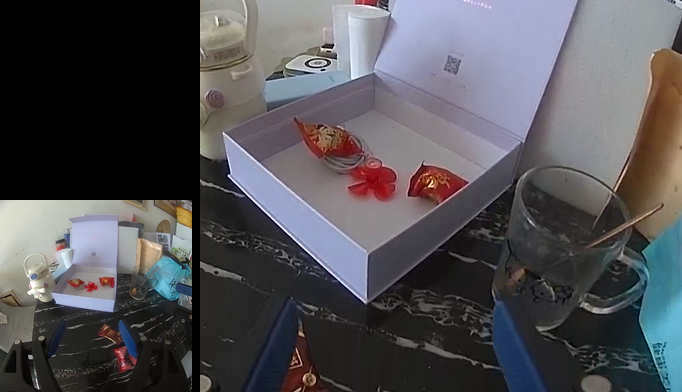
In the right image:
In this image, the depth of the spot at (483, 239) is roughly 0.391 metres.
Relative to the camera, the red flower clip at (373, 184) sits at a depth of 0.417 metres.
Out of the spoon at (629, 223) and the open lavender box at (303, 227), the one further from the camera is the open lavender box.
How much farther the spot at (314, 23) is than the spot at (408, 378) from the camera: 0.408 metres.
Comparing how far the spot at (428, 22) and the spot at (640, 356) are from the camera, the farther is the spot at (428, 22).
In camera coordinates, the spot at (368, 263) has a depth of 0.289 metres.
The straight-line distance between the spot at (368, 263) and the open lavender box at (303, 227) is 0.081 metres.
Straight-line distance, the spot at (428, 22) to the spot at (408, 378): 0.382 metres.
